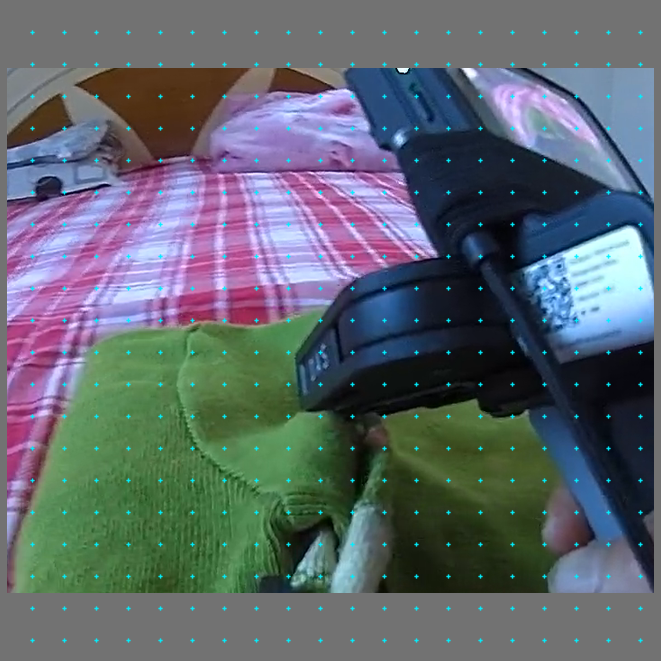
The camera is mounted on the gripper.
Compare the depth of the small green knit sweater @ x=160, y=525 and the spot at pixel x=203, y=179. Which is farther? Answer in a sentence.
When the small green knit sweater @ x=160, y=525 and the spot at pixel x=203, y=179 are compared by camera distance, the farther is the spot at pixel x=203, y=179.

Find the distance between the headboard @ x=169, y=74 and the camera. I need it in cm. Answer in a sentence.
From where the picture was taken, the headboard @ x=169, y=74 is about 152.3 cm away.

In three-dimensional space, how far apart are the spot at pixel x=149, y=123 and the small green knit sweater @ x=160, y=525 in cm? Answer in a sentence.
A straight line from the spot at pixel x=149, y=123 to the small green knit sweater @ x=160, y=525 would be 168.3 cm long.

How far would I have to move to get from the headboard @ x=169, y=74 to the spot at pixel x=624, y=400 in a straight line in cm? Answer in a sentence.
The Euclidean distance from the headboard @ x=169, y=74 to the spot at pixel x=624, y=400 measures 172.8 cm.

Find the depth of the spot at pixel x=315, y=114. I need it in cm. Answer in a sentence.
Seen from the camera, the spot at pixel x=315, y=114 lies at a depth of 135.4 cm.

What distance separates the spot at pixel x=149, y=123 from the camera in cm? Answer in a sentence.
The estimated depth of the spot at pixel x=149, y=123 from the camera is 157.3 cm.

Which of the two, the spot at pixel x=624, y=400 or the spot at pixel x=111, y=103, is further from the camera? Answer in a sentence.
Out of the spot at pixel x=624, y=400 and the spot at pixel x=111, y=103, the one further from the camera is the spot at pixel x=111, y=103.

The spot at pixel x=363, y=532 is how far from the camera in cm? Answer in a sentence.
The estimated depth of the spot at pixel x=363, y=532 from the camera is 11.4 cm.

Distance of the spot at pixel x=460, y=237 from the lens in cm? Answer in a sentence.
Measured from the camera, the spot at pixel x=460, y=237 is 9.6 cm away.

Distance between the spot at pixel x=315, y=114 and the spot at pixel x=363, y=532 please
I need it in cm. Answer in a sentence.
Between the spot at pixel x=315, y=114 and the spot at pixel x=363, y=532, the distance is 138.1 cm.

